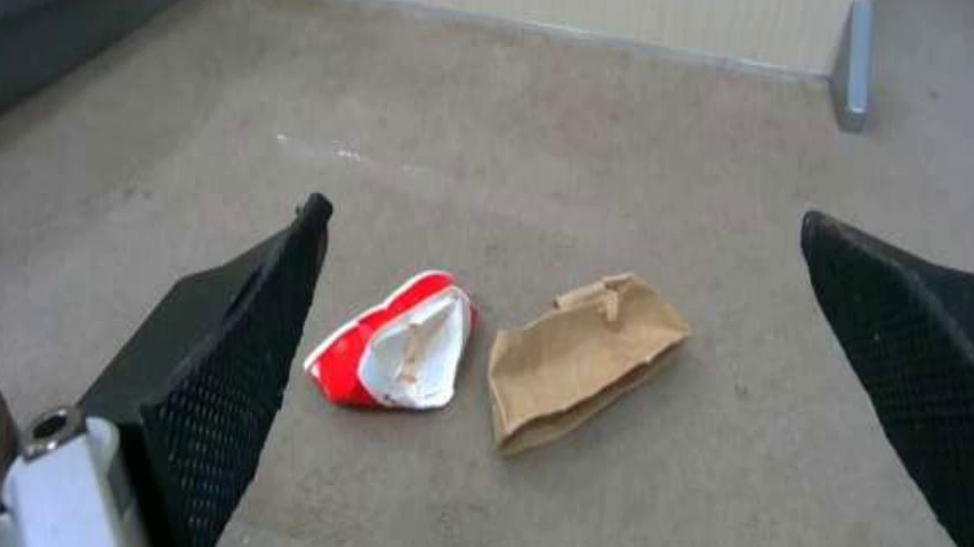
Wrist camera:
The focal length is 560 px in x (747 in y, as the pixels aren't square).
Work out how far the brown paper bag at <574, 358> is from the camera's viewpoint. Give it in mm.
518mm or so.
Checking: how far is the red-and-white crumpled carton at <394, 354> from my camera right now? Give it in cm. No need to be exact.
It's 50cm away.
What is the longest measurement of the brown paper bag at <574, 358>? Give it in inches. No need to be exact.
close to 8in
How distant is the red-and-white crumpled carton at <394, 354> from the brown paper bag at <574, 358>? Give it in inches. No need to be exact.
That's roughly 6in.
